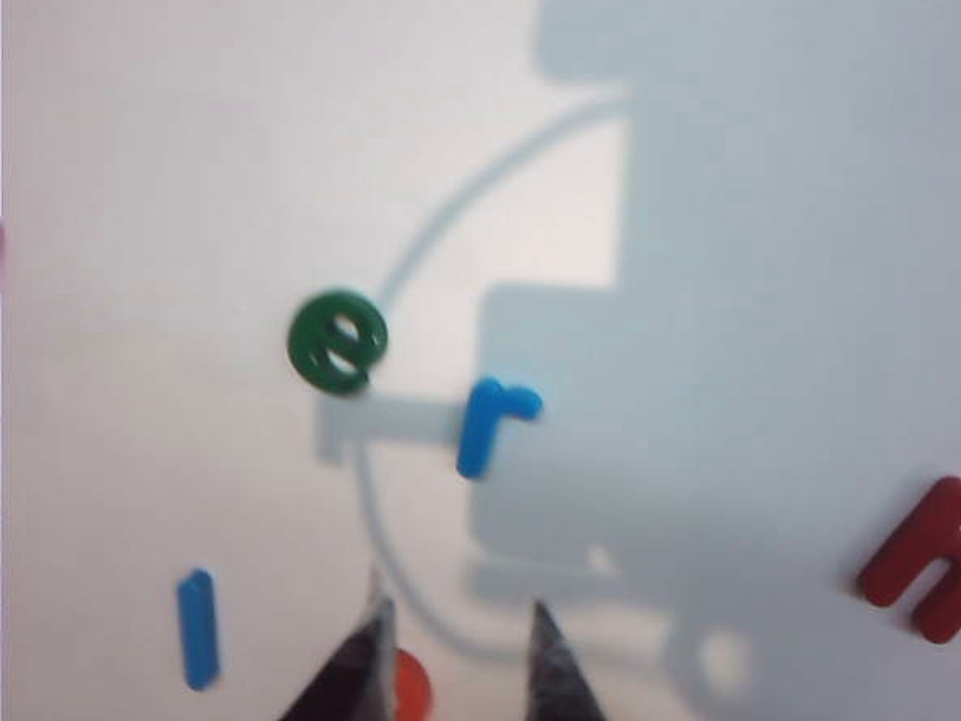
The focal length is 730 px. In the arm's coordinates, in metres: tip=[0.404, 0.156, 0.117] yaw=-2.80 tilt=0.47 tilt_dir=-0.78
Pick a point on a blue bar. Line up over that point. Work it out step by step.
Blue bar: at (196, 598)
Where the gripper would land: (564, 449)
Offset right in the image ≈ -0.096 m
Offset up in the image ≈ -0.047 m
Image right, in the arm's axes = (cos(yaw), sin(yaw)) = (cos(-2.80), sin(-2.80)) = (-0.942, -0.335)
Image up, in the arm's axes = (-sin(yaw), cos(yaw)) = (0.335, -0.942)
Move = offset right * image right + offset up * image up = -0.096 * (-0.942, -0.335) + (-0.047) * (0.335, -0.942) = (0.075, 0.076) m
Target = tip + move = (0.404, 0.156) + (0.075, 0.076) = (0.479, 0.232) m
Distance to move = sqrt(0.075^2 + 0.076^2) = 0.107 m
Lined up before the move (within 0.02 m)? 0.107 >= 0.02, so no
